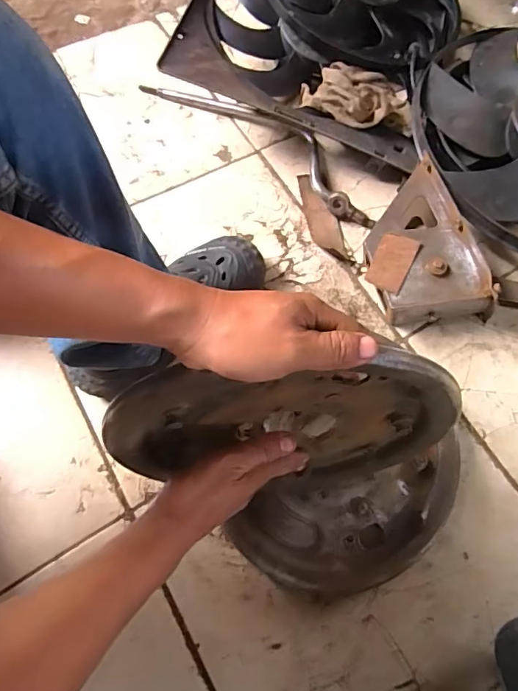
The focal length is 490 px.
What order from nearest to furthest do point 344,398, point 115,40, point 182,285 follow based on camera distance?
point 182,285 < point 344,398 < point 115,40

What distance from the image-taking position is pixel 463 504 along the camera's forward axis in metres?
0.58

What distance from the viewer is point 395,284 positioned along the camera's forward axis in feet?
2.05

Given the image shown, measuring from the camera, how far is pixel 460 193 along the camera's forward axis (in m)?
0.64

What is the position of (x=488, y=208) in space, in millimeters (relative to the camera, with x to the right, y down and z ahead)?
(325, -195, 638)

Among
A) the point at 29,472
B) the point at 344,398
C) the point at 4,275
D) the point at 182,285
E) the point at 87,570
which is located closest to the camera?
the point at 4,275

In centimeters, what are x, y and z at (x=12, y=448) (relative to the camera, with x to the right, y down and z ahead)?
(-29.1, 11.8, 64.7)

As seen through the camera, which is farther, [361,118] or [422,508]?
[361,118]

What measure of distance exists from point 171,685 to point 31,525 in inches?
8.89

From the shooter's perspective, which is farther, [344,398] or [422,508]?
[422,508]

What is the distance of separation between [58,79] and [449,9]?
78.3 cm

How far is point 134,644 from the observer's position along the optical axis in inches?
21.75

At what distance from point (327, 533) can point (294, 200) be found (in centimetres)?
47.7

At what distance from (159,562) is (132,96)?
0.75 metres

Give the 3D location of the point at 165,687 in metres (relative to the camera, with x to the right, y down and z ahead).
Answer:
(-0.087, 0.333, 0.533)

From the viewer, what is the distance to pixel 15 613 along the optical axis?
0.33 metres

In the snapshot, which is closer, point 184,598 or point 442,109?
point 184,598

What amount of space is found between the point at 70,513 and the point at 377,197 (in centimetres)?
59.8

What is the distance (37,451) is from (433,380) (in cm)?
49.6

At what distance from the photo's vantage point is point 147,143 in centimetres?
79.7

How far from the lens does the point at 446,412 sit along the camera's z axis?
0.40 meters

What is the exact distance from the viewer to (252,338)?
0.29 metres

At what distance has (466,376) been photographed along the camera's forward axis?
2.062 ft
